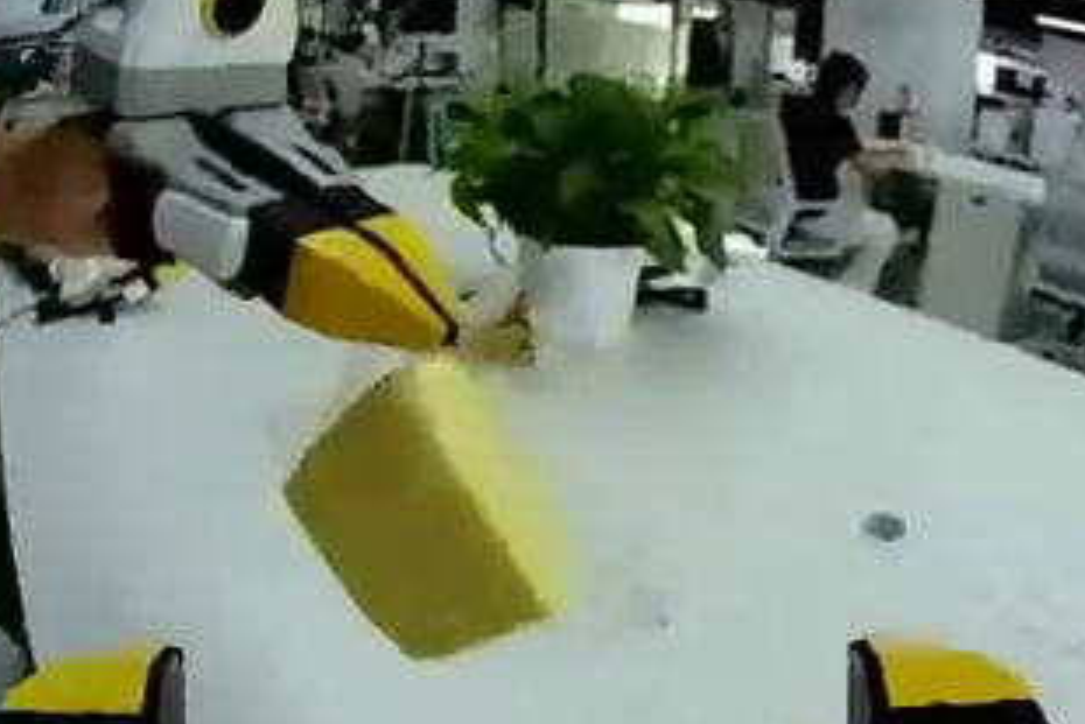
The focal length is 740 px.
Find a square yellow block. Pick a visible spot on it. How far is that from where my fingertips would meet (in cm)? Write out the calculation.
Where the fingertips would meet: pixel (578, 632), depth ≈ 12.8 cm
Square yellow block: pixel (425, 508), depth ≈ 21.6 cm
Forward = object depth - fingertip depth = 21.6 - 12.8 = 8.8 cm
Right of the fingertips ≈ -3.9 cm
Down from the fingertips ≈ -0.2 cm
Distance = sqrt(forward^2 + right^2 + down^2) = sqrt(8.8^2 + (-3.9)^2 + (-0.2)^2) = 9.6 cm
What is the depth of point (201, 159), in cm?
22.3
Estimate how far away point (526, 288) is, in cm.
86.4
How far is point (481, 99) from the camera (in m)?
0.835
